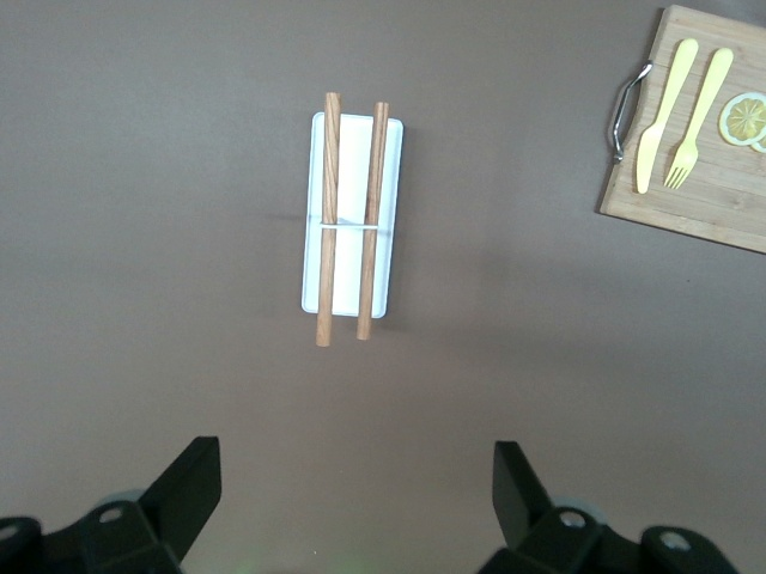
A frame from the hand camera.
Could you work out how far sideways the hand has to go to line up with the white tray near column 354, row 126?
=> left 1.1 in
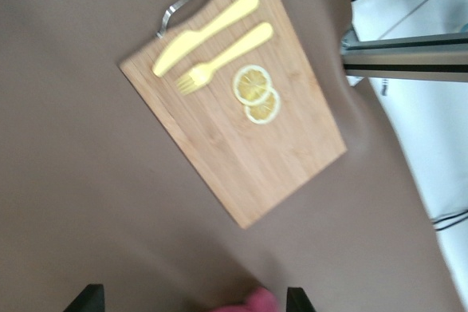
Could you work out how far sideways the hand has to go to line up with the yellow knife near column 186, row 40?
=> left 1.1 in
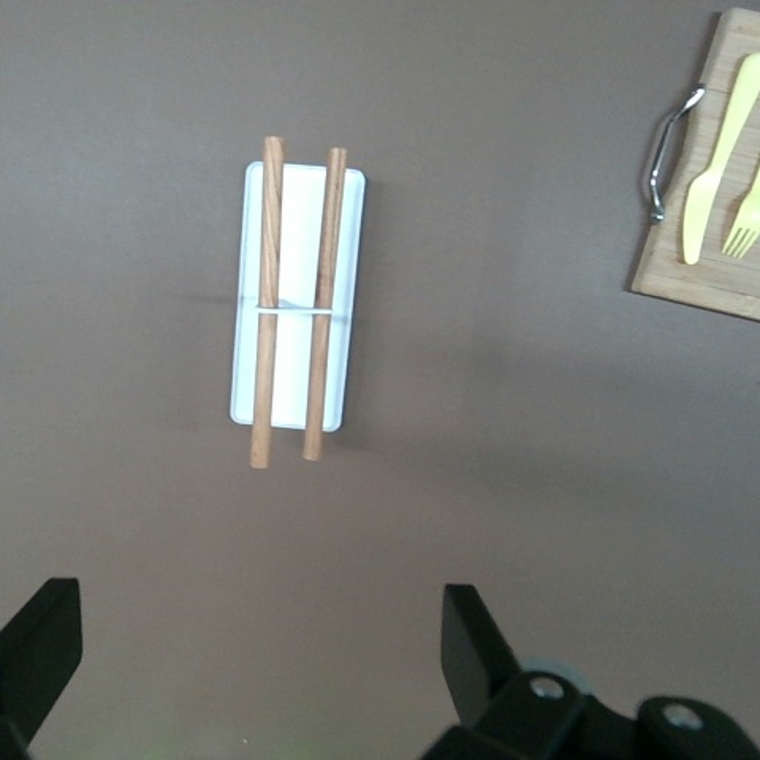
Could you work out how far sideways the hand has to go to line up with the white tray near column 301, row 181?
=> right 0.4 in
